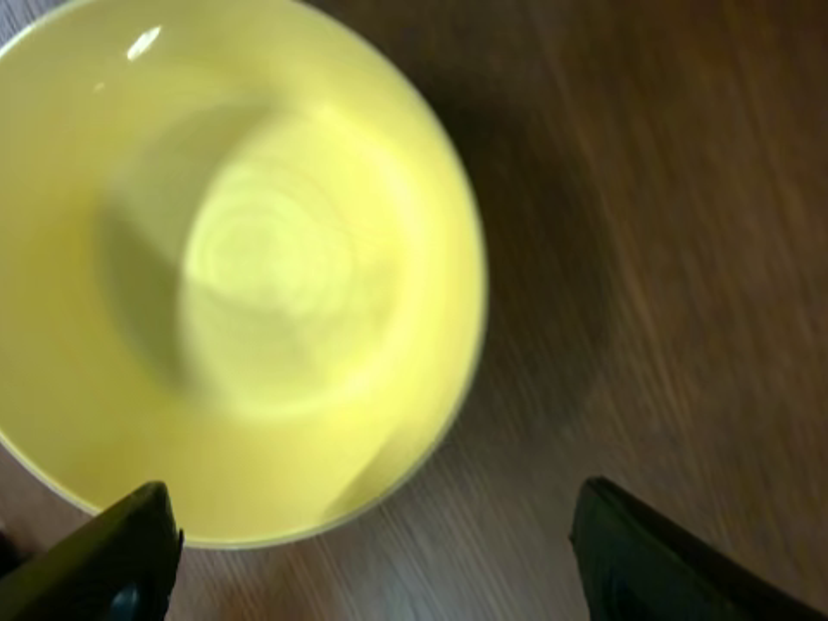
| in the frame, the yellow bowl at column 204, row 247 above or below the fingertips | above |
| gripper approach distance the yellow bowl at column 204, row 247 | 8 centimetres |
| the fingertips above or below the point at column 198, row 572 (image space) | above |
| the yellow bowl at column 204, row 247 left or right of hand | left |
